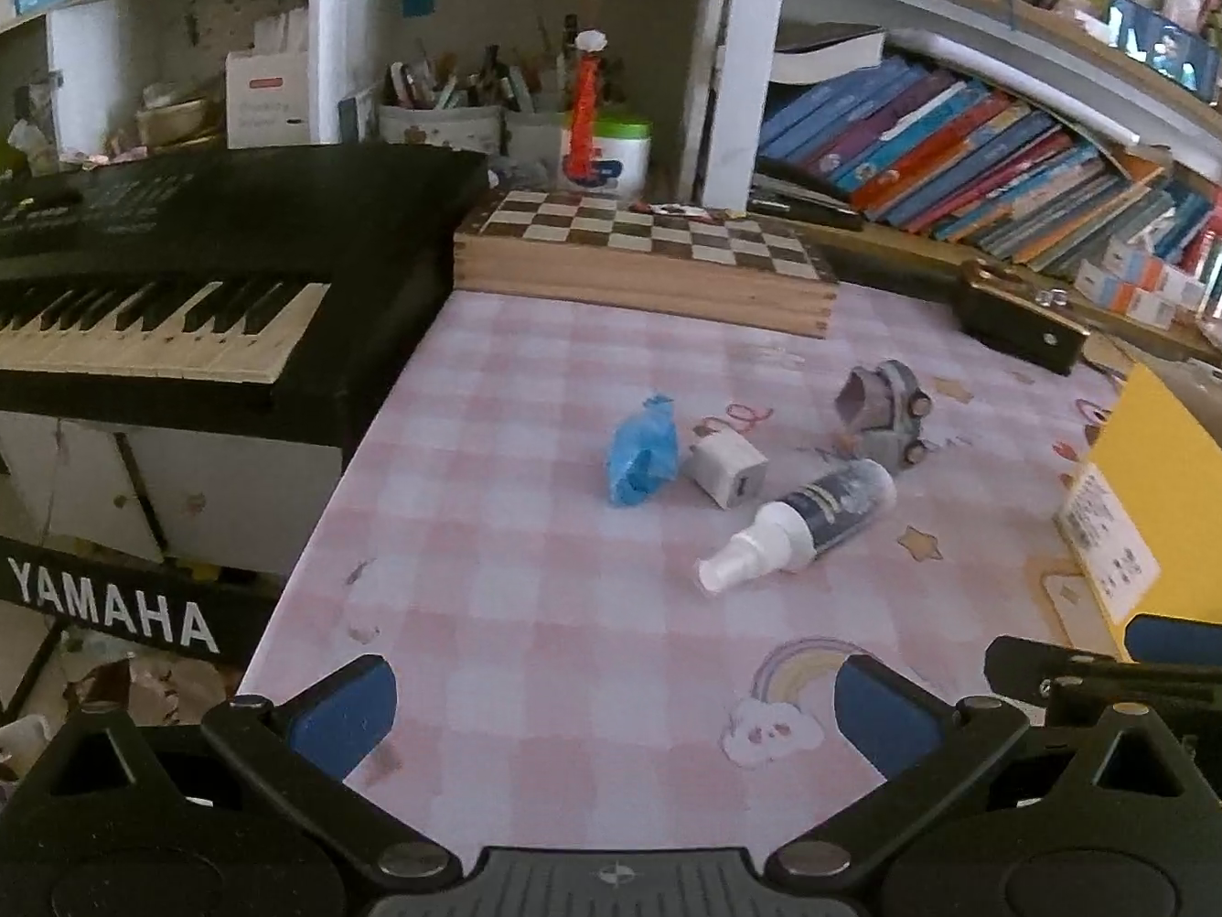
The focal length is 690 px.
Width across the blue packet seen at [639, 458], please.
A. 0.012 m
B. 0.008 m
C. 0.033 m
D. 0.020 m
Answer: C. 0.033 m
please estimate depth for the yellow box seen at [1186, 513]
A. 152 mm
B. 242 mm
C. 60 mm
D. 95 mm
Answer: B. 242 mm
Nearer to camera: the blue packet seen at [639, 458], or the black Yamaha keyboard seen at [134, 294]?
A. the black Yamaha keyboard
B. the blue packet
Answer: B. the blue packet
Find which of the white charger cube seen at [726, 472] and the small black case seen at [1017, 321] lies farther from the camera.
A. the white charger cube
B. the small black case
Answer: B. the small black case
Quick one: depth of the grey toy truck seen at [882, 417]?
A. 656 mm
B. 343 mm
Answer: B. 343 mm
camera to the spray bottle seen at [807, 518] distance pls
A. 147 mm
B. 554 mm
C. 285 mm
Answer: C. 285 mm
